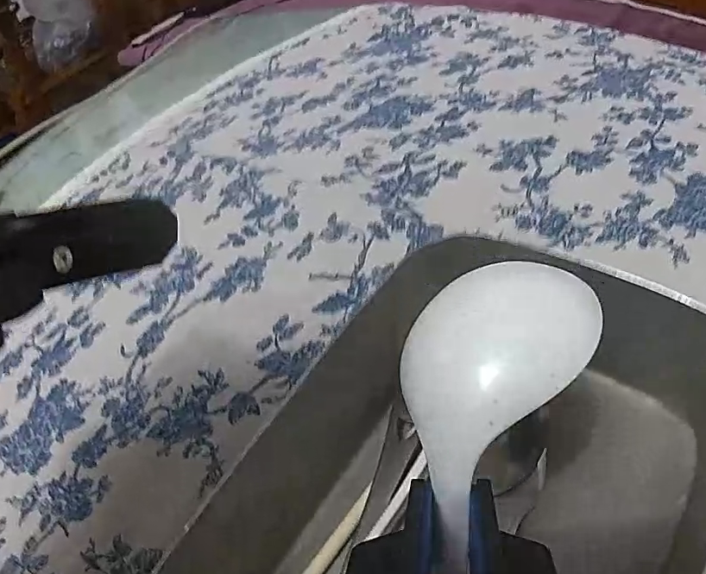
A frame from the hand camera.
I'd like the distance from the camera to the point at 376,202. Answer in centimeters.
about 30.0cm
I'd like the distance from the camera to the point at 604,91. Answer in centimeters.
about 35.8cm
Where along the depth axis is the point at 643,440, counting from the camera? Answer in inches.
about 6.5in
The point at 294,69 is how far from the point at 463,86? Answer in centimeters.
about 18.7cm
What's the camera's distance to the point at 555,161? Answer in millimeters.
about 299mm
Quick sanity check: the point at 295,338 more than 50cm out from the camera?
nope
